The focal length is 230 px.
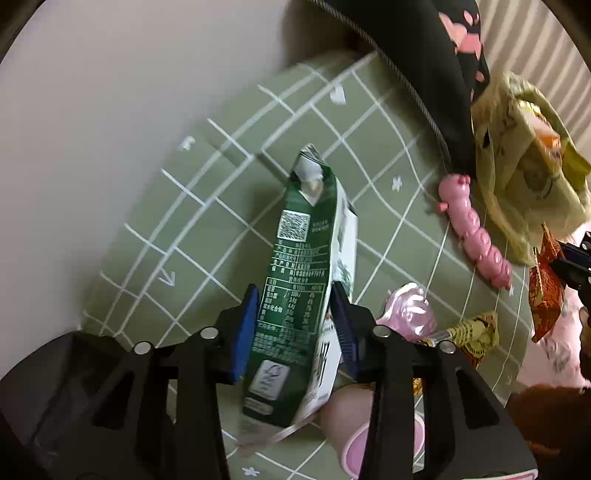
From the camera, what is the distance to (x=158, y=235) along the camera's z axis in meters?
0.155

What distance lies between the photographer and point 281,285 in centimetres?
11.6

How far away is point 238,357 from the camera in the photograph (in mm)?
70

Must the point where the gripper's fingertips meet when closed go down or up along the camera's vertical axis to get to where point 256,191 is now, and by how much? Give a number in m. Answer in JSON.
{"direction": "up", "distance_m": 0.070}

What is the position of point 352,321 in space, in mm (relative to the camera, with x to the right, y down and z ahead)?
(24, 34, 85)

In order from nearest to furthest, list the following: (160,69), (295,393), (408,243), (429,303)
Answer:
(295,393) → (160,69) → (429,303) → (408,243)

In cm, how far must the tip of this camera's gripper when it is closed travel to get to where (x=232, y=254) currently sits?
5.9

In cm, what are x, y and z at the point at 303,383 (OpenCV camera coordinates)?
(0.5, 7.0, 9.2)

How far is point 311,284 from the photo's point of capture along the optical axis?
0.365 feet

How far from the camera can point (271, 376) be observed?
9.7 centimetres

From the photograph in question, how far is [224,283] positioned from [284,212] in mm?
69

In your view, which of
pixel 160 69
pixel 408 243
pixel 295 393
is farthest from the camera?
pixel 408 243

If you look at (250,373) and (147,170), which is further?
(147,170)

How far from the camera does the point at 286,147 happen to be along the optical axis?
164 mm

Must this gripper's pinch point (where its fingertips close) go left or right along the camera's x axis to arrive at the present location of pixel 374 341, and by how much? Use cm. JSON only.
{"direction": "right", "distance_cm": 2.9}

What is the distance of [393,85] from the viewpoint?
15.5cm

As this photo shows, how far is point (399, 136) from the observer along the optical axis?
0.596 ft

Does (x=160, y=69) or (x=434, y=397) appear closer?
(x=434, y=397)

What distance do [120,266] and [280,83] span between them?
191 mm

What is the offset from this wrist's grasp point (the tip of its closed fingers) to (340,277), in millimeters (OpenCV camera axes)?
(26, -13, -10)

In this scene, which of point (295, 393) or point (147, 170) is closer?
point (295, 393)

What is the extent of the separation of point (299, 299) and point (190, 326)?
9.0cm

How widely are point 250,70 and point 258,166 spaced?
86 mm

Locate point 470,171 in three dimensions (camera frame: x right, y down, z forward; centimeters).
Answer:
(18.2, -6.7, 17.3)

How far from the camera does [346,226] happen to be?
13.5 centimetres

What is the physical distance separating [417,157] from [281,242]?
16.7cm
